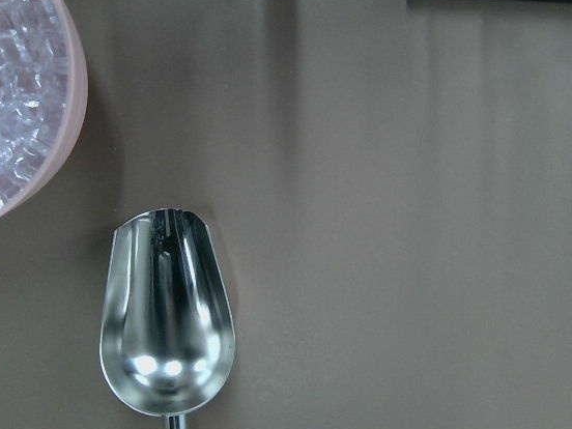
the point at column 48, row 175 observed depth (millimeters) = 290
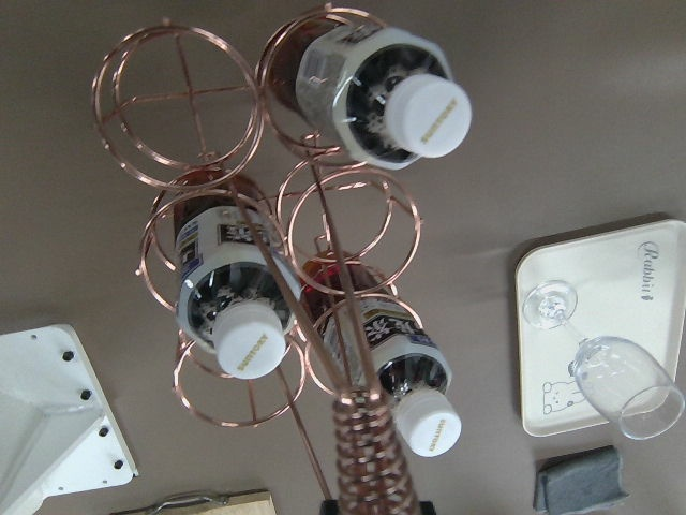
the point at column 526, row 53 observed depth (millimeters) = 498
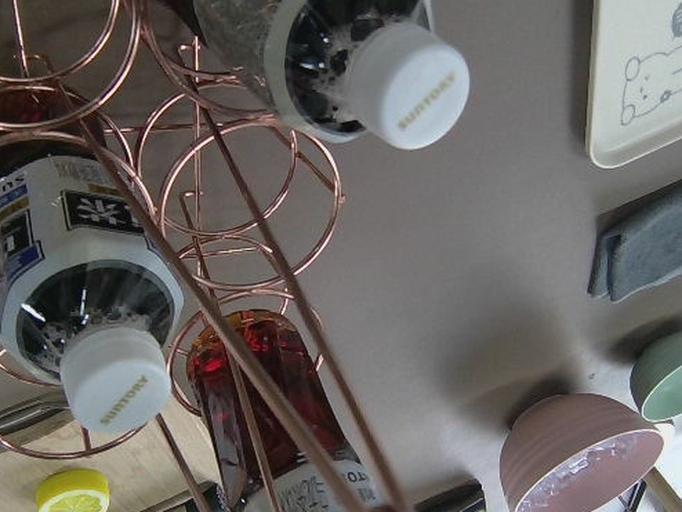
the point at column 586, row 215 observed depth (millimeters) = 583
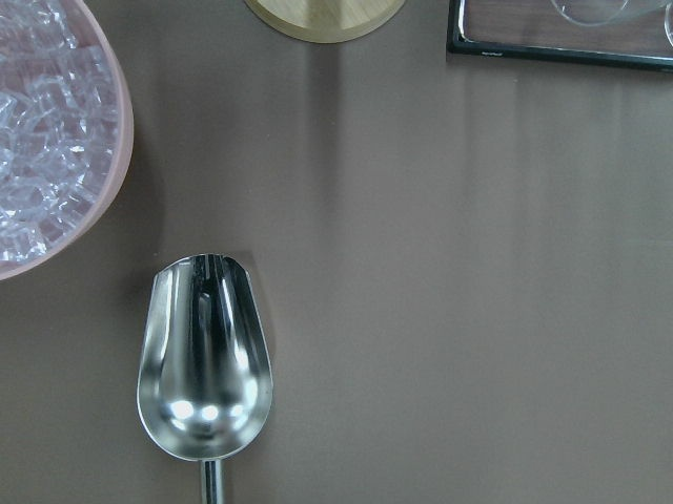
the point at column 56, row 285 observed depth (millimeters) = 375
